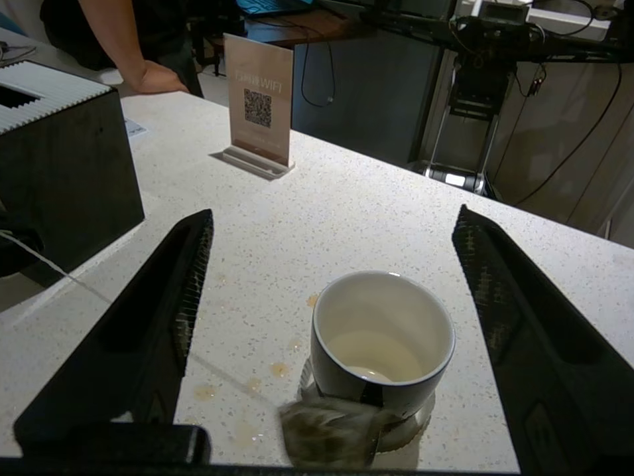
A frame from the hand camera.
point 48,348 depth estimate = 35 centimeters
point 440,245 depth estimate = 49 centimeters
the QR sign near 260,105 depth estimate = 55 centimeters
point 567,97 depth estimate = 146 centimeters
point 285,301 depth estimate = 41 centimeters
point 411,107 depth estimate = 177 centimeters
